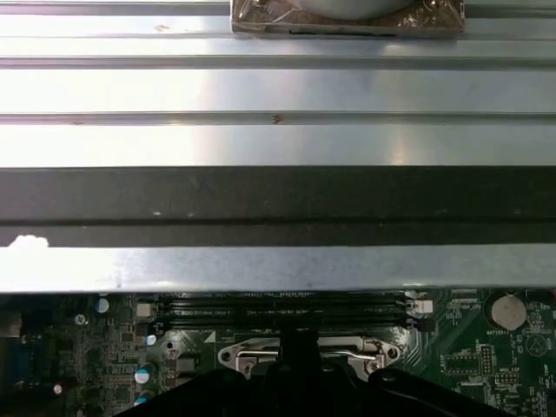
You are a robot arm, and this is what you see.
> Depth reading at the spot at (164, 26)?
23.8 cm
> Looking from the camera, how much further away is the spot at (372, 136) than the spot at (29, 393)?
5.5 cm
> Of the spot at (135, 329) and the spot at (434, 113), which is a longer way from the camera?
the spot at (434, 113)
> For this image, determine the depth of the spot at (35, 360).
18.7 cm
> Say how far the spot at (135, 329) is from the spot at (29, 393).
6.1 cm
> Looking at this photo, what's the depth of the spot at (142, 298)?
17.8 cm
